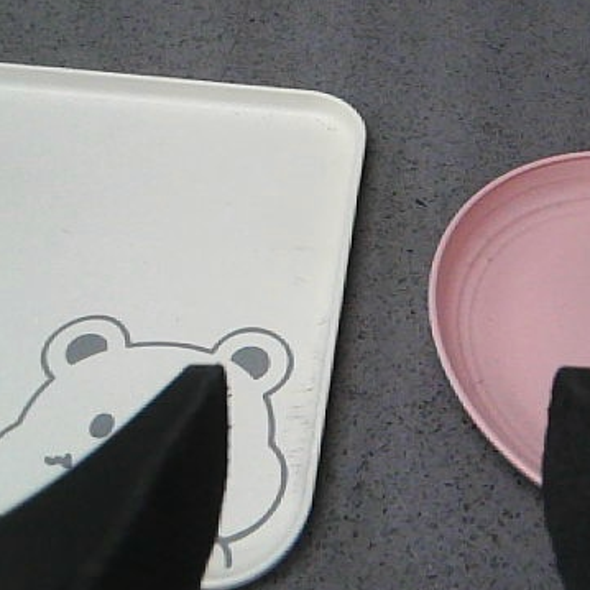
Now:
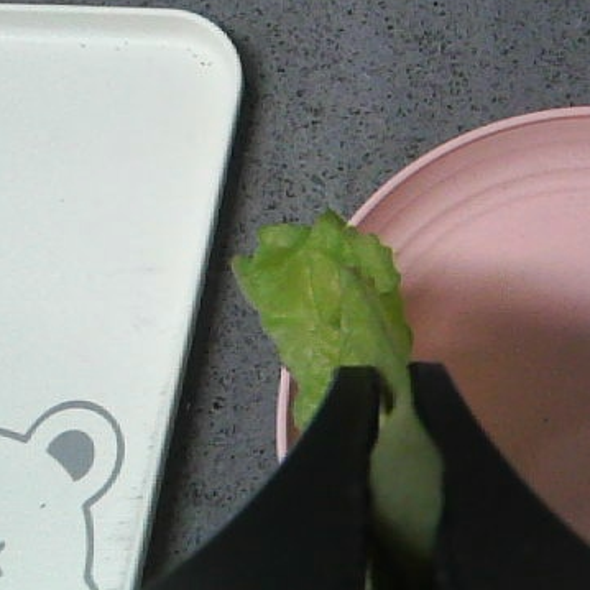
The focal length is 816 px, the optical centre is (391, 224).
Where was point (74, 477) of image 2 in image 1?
[254, 377]
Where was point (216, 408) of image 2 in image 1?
[359, 338]
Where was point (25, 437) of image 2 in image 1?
[211, 351]
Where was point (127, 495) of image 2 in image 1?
[299, 389]
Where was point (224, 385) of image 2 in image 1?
[364, 324]
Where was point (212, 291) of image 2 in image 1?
[349, 265]
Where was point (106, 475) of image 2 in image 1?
[280, 376]
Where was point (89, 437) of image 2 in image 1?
[265, 351]
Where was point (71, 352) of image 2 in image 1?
[244, 297]
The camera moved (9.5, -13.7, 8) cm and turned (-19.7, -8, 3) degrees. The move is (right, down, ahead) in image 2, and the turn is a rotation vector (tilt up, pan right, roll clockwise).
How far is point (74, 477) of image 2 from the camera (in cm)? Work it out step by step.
In image 1: (254, 377)
Lens distortion: small
Without the rotation = (254, 377) rotated by (19.7, 8, -3) degrees = (371, 97)
Disparity in y = 97 - 477 = -380 px
Pixels from centre = 97 - 224 = -127 px
Depth = (focal length * move down - pixels from centre * move ahead) / disparity = (816 * (-13.7) - (-127) * 8) / (-380) = (-11179.2 - (-1016)) / (-380) = -10163.2 / (-380) = 26.7 cm
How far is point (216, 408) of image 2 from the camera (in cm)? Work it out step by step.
In image 1: (359, 338)
Lens distortion: small
Without the rotation = (359, 338) rotated by (19.7, 8, -3) degrees = (473, 52)
Disparity in y = 52 - 408 = -356 px
Pixels from centre = 52 - 224 = -172 px
Depth = (focal length * move down - pixels from centre * move ahead) / disparity = (816 * (-13.7) - (-172) * 8) / (-356) = (-11179.2 - (-1376)) / (-356) = -9803.2 / (-356) = 27.5 cm
